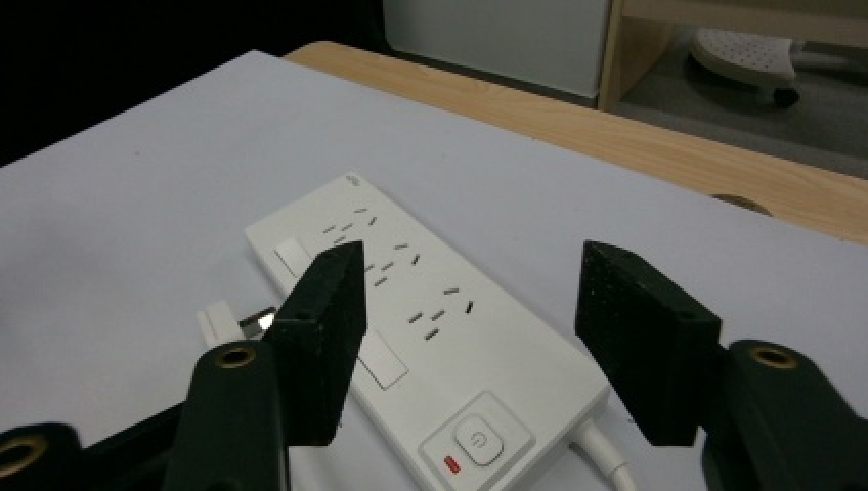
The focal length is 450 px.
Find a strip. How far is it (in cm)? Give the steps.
Position in the image: (430, 307)
Edge pixels: (366, 409), (513, 298)
Size in pixels = √((513 - 366)² + (409 - 298)²) = 184 px
Physical size ≈ 8.5 cm
Depth = focal length · physical size / size in pixels = 450 · 8.5 / 184 = 20.8 cm
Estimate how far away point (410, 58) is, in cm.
172.9
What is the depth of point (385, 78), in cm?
50.7
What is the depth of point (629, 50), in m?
1.35
